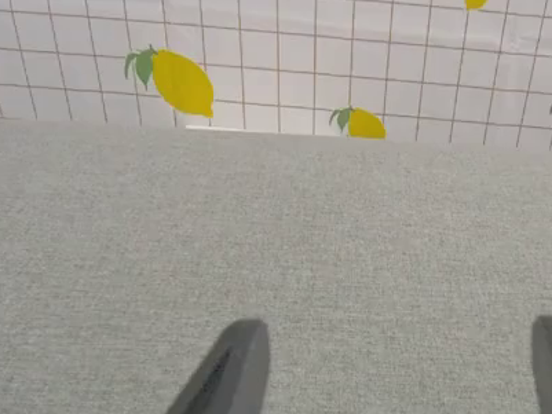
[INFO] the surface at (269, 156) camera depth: 43cm
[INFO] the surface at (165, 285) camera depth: 30cm
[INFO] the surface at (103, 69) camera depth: 100cm
